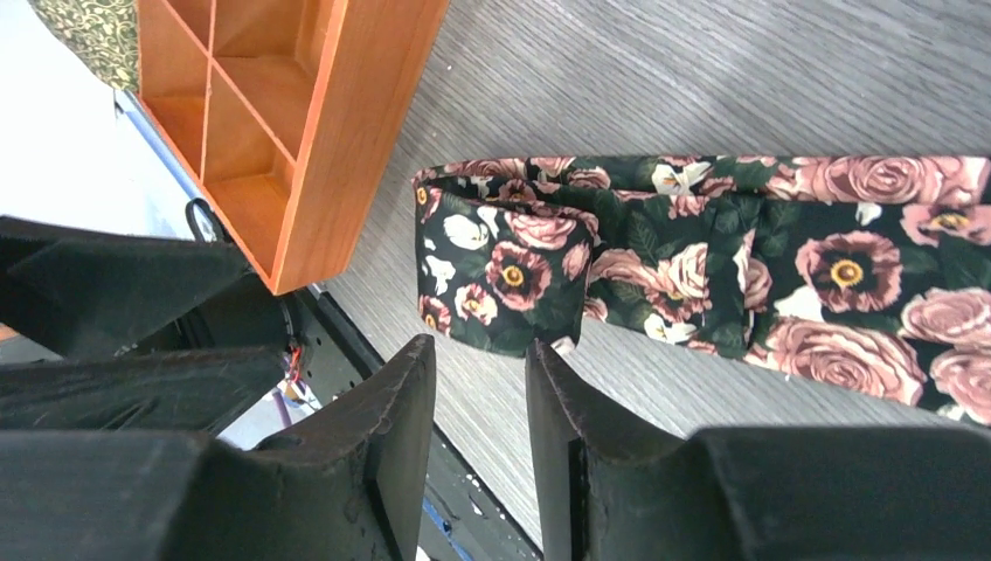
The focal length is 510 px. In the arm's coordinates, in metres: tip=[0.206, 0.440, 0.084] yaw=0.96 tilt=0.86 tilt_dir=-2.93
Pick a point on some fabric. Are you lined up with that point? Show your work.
Fabric: at (799, 265)
Going straight down, the gripper lands at: (531, 321)
Offset right in the image ~ 0.068 m
Offset up in the image ~ 0.026 m
Image right, in the arm's axes = (cos(yaw), sin(yaw)) = (cos(0.96), sin(0.96)) = (0.574, 0.819)
Image up, in the arm's axes = (-sin(yaw), cos(yaw)) = (-0.819, 0.574)
Move = offset right * image right + offset up * image up = 0.068 * (0.574, 0.819) + 0.026 * (-0.819, 0.574) = (0.018, 0.071) m
Goal = tip + move = (0.206, 0.440) + (0.018, 0.071) = (0.224, 0.511) m
Length of the move = sqrt(0.018**2 + 0.071**2) = 0.073 m
Lined up (within 0.02 m)? 0.073 >= 0.02, so no
